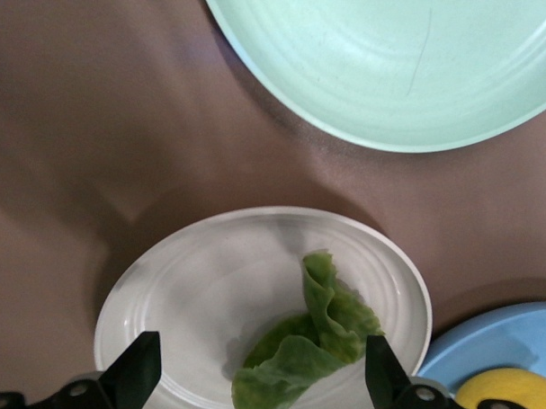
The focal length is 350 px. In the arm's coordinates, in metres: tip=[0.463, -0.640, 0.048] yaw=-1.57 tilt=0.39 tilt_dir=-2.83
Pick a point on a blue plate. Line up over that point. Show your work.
Blue plate: pixel (526, 336)
Spot straight below the gripper: (257, 284)
Gap right in the picture ≈ 0.200 m
Gap up in the picture ≈ -0.072 m
Picture right, in the arm's axes = (cos(yaw), sin(yaw)) = (cos(-1.57), sin(-1.57)) = (0.001, -1.000)
Picture up, in the arm's axes = (-sin(yaw), cos(yaw)) = (1.000, 0.001)
Move = gap right * picture right + gap up * picture up = 0.200 * (0.001, -1.000) + (-0.072) * (1.000, 0.001) = (-0.072, -0.200) m
New position = tip + move = (0.463, -0.640) + (-0.072, -0.200) = (0.391, -0.840) m
Length of the move = sqrt((-0.072)^2 + (-0.200)^2) = 0.213 m
Already lined up (within 0.02 m)? 0.213 >= 0.02, so no
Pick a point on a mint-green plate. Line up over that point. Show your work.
Mint-green plate: pixel (394, 75)
Spot straight below the gripper: (257, 284)
Gap right in the picture ≈ 0.071 m
Gap up in the picture ≈ 0.116 m
Picture right, in the arm's axes = (cos(yaw), sin(yaw)) = (cos(-1.57), sin(-1.57)) = (0.001, -1.000)
Picture up, in the arm's axes = (-sin(yaw), cos(yaw)) = (1.000, 0.001)
Move = gap right * picture right + gap up * picture up = 0.071 * (0.001, -1.000) + 0.116 * (1.000, 0.001) = (0.116, -0.071) m
New position = tip + move = (0.463, -0.640) + (0.116, -0.071) = (0.579, -0.711) m
Length of the move = sqrt(0.116^2 + (-0.071)^2) = 0.136 m
Already lined up (within 0.02 m)? 0.136 >= 0.02, so no
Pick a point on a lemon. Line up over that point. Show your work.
Lemon: pixel (522, 386)
Spot straight below the gripper: (257, 284)
Gap right in the picture ≈ 0.183 m
Gap up in the picture ≈ -0.093 m
Picture right, in the arm's axes = (cos(yaw), sin(yaw)) = (cos(-1.57), sin(-1.57)) = (0.001, -1.000)
Picture up, in the arm's axes = (-sin(yaw), cos(yaw)) = (1.000, 0.001)
Move = gap right * picture right + gap up * picture up = 0.183 * (0.001, -1.000) + (-0.093) * (1.000, 0.001) = (-0.093, -0.183) m
New position = tip + move = (0.463, -0.640) + (-0.093, -0.183) = (0.370, -0.823) m
Length of the move = sqrt((-0.093)^2 + (-0.183)^2) = 0.205 m
Already lined up (within 0.02 m)? 0.205 >= 0.02, so no
